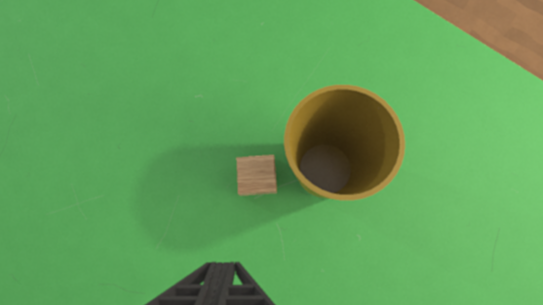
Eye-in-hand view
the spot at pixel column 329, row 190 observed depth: 288 mm
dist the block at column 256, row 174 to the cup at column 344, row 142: 77 mm
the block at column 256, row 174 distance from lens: 281 mm
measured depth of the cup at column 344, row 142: 278 mm
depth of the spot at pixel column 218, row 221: 290 mm
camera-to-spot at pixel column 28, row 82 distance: 326 mm
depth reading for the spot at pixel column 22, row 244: 292 mm
